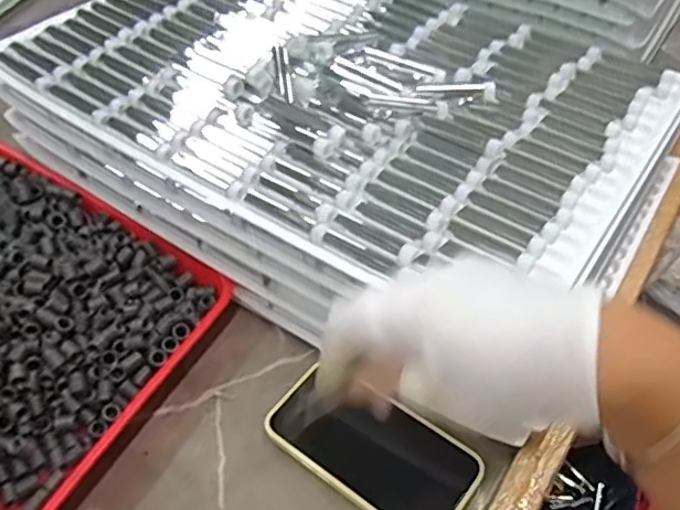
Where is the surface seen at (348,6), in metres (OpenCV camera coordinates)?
(0.009, -0.226, 0.597)

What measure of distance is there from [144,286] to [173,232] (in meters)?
0.048

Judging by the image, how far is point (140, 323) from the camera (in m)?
0.493

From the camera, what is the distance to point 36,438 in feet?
1.512

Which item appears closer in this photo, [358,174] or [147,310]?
[358,174]

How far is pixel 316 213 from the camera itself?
42.7 centimetres

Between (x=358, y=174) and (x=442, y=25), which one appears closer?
(x=358, y=174)

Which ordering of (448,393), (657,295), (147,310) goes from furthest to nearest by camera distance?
(657,295) → (147,310) → (448,393)

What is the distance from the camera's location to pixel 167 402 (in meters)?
0.502

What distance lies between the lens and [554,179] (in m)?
0.446

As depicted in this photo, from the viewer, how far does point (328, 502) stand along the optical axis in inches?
17.00

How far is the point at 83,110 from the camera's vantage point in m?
0.500

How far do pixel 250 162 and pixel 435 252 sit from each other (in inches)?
5.97

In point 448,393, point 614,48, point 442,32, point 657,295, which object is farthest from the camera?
point 657,295

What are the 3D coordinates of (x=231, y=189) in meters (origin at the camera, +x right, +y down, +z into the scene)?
(-0.073, -0.044, 0.445)

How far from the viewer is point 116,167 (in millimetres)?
509

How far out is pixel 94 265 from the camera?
507 millimetres

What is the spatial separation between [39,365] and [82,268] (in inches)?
3.05

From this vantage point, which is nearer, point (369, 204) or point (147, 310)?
point (369, 204)

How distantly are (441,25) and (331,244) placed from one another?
27.4cm

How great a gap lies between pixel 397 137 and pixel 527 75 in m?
0.135

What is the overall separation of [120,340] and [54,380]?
0.051 metres

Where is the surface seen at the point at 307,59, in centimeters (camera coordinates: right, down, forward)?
(-2.4, -15.3, 51.3)
